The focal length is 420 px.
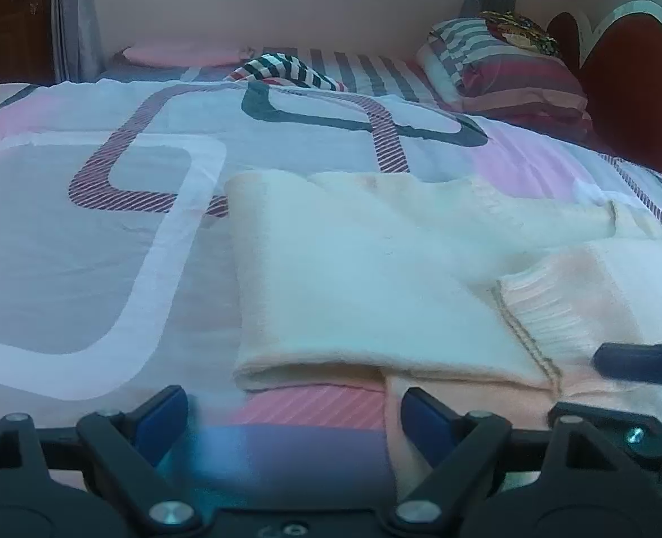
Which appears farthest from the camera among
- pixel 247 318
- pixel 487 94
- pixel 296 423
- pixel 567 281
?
pixel 487 94

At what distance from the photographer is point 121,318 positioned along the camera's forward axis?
17.9cm

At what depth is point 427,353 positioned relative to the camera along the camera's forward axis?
0.175m

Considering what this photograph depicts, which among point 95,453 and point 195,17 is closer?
point 95,453

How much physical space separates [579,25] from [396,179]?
1.769m

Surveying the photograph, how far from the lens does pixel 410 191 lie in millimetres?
288

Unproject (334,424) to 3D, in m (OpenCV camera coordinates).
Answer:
(0.002, 0.060, 0.154)

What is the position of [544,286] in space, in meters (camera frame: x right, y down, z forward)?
(0.127, 0.009, 0.225)

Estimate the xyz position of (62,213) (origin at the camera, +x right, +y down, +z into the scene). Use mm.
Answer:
(-174, -39, 232)

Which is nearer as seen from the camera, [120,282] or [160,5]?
[120,282]

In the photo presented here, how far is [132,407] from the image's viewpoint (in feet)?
0.476

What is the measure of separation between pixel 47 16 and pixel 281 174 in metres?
2.018

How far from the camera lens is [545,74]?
1.147m

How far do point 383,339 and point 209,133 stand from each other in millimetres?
249

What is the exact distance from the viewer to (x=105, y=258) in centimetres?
20.8

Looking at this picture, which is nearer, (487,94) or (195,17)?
(487,94)

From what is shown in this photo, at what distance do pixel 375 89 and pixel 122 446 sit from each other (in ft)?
4.598

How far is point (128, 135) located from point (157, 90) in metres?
0.122

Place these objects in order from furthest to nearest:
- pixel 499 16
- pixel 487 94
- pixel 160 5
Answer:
pixel 160 5 > pixel 499 16 > pixel 487 94

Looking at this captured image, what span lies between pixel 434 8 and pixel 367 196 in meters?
1.805

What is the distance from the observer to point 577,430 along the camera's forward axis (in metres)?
0.083

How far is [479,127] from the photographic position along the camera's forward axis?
425mm

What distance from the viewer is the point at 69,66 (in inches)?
57.84
